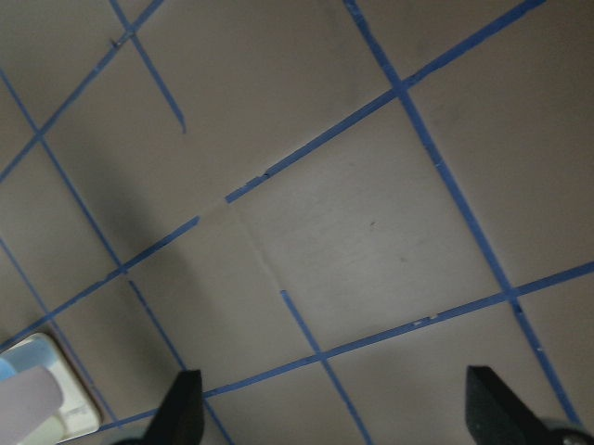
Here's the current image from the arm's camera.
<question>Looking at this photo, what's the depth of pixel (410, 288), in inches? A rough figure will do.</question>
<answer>19 in, roughly.</answer>
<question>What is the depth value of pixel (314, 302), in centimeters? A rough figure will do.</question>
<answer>It's roughly 53 cm from the lens.</answer>
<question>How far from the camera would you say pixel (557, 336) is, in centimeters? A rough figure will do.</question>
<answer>The camera is 44 cm from pixel (557, 336).</answer>
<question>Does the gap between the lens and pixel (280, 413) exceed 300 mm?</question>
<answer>Yes</answer>
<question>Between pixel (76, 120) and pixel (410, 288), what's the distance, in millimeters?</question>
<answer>About 459 mm, straight-line.</answer>
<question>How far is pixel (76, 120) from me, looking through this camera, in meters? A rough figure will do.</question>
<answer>I'd say 0.55 m.</answer>
